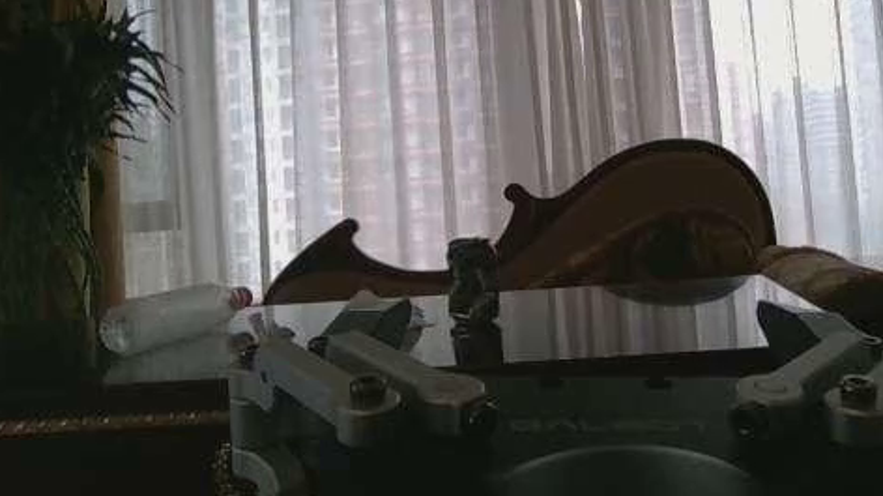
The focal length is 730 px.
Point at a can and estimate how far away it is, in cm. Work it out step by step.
Pixel: (470, 274)
Endpoints: (452, 281), (497, 279)
Span in the image = √((497 − 452)² + (281 − 279)²) = 45 px
Real span ≈ 5.3 cm
Depth = focal length × real span ÷ span in the image = 730 × 5.3 ÷ 45 = 86.0 cm
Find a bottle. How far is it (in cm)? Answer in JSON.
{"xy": [173, 319], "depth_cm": 85.5}
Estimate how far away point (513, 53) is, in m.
2.951
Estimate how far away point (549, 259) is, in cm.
228.0
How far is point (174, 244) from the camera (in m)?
2.969
